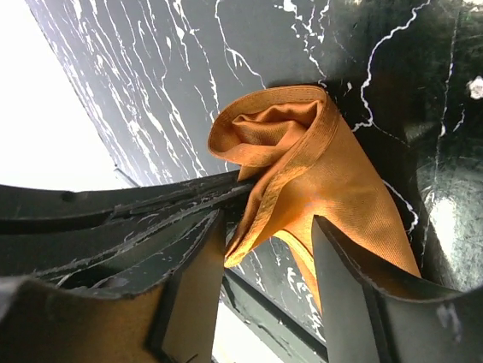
Gripper pointing at the large orange-brown soft cloth napkin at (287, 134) with under 0.68 inches of offset from its axis?

no

What advance is still needed to bring the fingertips level with the large orange-brown soft cloth napkin? Reply in plain English.

1.0 inches or so.

